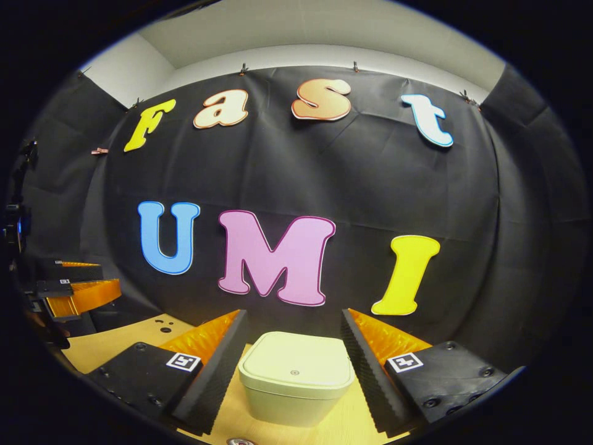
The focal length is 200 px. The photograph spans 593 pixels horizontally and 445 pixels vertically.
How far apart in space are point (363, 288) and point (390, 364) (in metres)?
0.52

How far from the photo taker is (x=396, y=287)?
50.3 cm

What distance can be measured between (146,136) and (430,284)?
4.018 ft

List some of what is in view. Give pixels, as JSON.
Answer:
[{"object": "garbage bin", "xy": [295, 386]}]

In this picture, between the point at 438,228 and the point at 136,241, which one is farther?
the point at 136,241

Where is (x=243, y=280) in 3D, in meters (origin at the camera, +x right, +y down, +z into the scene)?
(-0.167, 0.206, 0.579)

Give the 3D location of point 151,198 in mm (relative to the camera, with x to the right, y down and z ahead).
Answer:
(-536, -106, 588)

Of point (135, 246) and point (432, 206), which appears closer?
point (432, 206)

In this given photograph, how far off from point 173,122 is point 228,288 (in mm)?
738

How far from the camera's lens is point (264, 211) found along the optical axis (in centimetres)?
55.8

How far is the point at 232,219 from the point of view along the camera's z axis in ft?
1.87

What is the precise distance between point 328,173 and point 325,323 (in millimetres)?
522

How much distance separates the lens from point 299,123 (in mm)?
548

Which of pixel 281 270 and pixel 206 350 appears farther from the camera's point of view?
pixel 281 270

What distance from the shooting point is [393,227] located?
1.647 feet

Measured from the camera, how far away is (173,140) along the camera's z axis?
573 millimetres

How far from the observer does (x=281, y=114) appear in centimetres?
55.9

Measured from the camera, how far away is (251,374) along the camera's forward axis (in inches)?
8.83
